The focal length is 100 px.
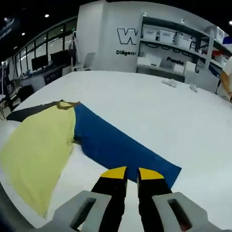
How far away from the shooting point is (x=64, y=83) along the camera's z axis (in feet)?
2.401

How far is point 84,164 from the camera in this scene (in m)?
0.219

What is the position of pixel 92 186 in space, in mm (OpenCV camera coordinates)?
(-55, 148, 176)

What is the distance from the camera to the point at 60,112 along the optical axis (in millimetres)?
391

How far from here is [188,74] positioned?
832 millimetres

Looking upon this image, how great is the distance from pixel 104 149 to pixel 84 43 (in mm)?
2697

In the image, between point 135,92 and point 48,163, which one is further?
point 135,92

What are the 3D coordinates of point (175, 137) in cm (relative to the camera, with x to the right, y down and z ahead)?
(18.8, 6.8, 28.2)

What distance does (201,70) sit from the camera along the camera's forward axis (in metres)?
1.270

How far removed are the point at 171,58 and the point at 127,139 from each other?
2.639 metres

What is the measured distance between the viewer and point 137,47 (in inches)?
62.44

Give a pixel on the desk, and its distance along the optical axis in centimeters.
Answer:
(170, 111), 40.4 centimeters

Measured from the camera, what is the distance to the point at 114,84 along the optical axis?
2.120 ft

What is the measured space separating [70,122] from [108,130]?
0.143 meters

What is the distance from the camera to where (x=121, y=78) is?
0.784 m

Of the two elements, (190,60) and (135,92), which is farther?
(190,60)

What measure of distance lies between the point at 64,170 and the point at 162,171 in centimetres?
23.9

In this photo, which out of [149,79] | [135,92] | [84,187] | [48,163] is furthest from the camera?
[149,79]
